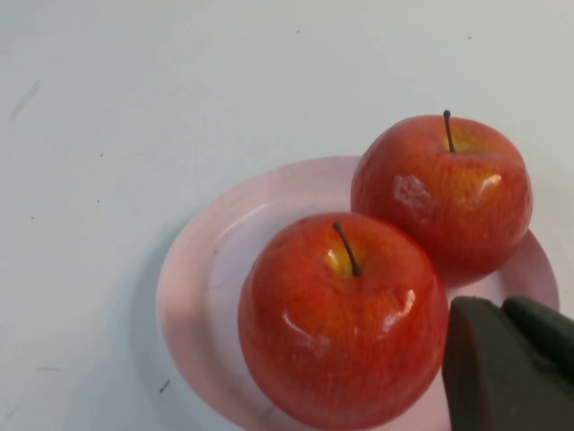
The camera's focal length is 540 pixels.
The photo places the spot at pixel (16,60) at a depth of 54 centimetres.
Relative to the camera, the spot at pixel (43,49) sits at a depth of 56 centimetres.
The estimated depth of the spot at pixel (409,30) from the camera is 50 centimetres.
The estimated distance from the spot at pixel (375,292) to the spot at pixel (239,389) is 9 centimetres.
The spot at pixel (239,389) lies at roughly 25 centimetres from the camera.
